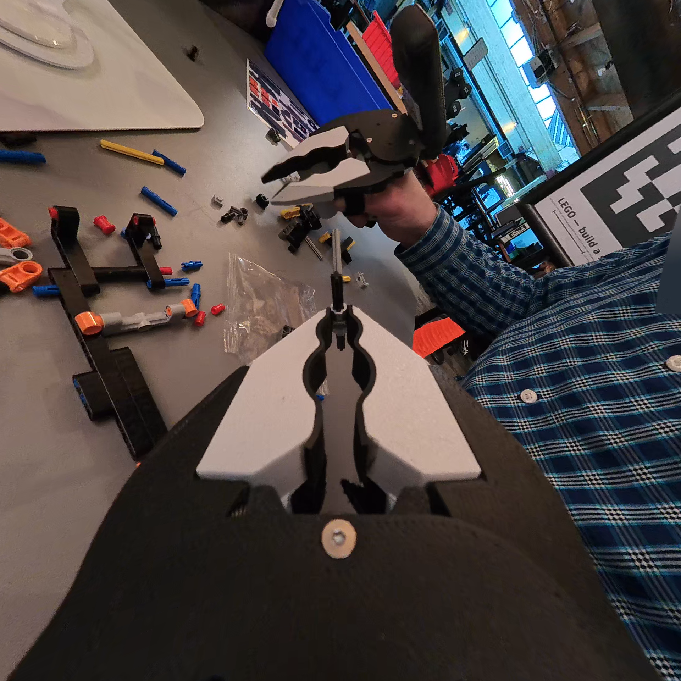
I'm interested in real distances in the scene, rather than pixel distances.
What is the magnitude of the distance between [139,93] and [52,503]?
0.992ft

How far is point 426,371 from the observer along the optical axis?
3.63 inches

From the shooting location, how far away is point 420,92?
24.1 cm

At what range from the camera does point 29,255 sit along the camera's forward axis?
0.13 metres

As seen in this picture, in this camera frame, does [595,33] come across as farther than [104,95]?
Yes

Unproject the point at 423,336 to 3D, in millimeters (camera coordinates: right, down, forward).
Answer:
(521, -28, 1789)

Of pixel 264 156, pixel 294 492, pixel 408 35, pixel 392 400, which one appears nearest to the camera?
pixel 392 400

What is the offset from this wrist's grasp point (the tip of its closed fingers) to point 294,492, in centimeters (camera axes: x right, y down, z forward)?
(-3.0, 11.3, 3.2)

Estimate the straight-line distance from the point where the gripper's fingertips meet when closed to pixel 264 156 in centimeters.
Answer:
30.1

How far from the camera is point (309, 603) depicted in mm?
42

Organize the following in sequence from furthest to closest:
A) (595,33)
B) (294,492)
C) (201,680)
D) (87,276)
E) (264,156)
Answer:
(595,33), (264,156), (294,492), (87,276), (201,680)

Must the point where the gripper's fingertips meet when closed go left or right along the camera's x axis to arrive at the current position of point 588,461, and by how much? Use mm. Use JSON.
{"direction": "right", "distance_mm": 168}

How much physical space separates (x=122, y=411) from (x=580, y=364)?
32.8cm

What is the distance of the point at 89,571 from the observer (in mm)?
49

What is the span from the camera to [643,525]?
159mm

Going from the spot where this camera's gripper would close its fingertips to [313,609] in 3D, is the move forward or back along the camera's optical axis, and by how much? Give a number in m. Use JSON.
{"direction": "back", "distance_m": 0.110}

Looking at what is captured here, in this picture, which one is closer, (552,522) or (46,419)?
(552,522)

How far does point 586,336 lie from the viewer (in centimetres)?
25.8

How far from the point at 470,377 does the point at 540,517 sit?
0.28m

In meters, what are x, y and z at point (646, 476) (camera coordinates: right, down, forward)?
(0.184, 0.081, 0.172)

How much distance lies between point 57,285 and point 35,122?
0.370ft

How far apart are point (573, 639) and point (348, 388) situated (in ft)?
0.77

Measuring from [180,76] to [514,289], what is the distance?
1.504ft

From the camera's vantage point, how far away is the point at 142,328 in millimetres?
157

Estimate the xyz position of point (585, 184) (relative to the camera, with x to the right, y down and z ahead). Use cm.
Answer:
(45.5, -29.0, 53.1)

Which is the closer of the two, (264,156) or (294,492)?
(294,492)

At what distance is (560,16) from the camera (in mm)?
4254
